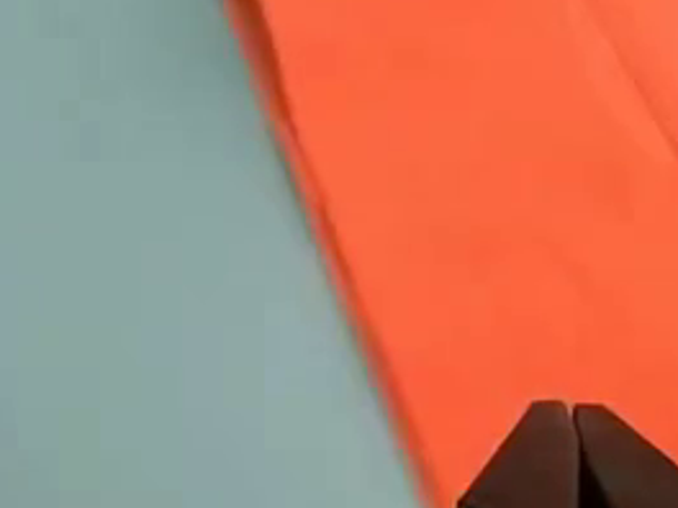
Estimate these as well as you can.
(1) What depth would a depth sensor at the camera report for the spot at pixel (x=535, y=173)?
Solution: Approximately 262 mm
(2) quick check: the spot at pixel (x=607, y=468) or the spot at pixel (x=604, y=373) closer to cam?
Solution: The spot at pixel (x=607, y=468)
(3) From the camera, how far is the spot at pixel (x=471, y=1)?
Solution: Approximately 297 mm
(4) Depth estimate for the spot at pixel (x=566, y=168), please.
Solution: Approximately 266 mm
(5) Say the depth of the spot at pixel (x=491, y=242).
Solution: Approximately 247 mm
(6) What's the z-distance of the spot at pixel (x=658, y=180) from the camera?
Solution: Approximately 270 mm
